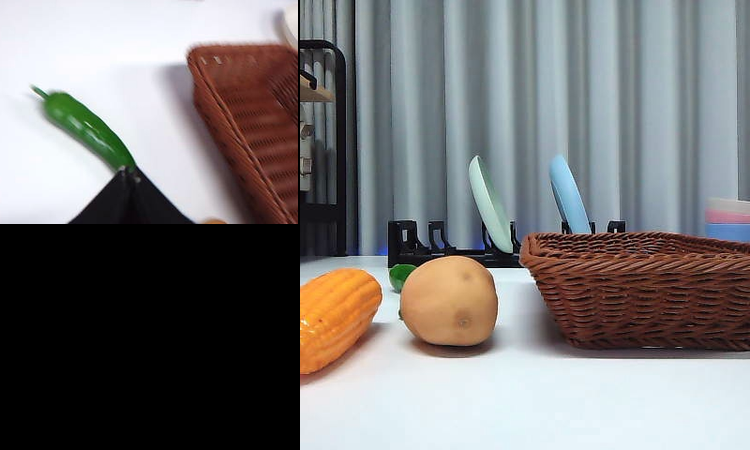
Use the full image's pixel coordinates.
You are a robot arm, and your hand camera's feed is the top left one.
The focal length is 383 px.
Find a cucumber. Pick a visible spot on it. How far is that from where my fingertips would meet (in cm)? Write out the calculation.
Where the fingertips would meet: pixel (129, 180), depth ≈ 13.3 cm
Cucumber: pixel (88, 130), depth ≈ 36.9 cm
Ahead = object depth - fingertip depth = 36.9 - 13.3 = 23.6 cm
Right of the fingertips ≈ -4.0 cm
Down from the fingertips ≈ 0.0 cm
Distance = √(ahead² + right² + down²) = √(23.6² + (-4.0)² + 0.0²) = 23.9 cm
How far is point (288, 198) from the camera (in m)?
0.41
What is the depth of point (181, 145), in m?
0.43
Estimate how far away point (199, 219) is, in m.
0.38
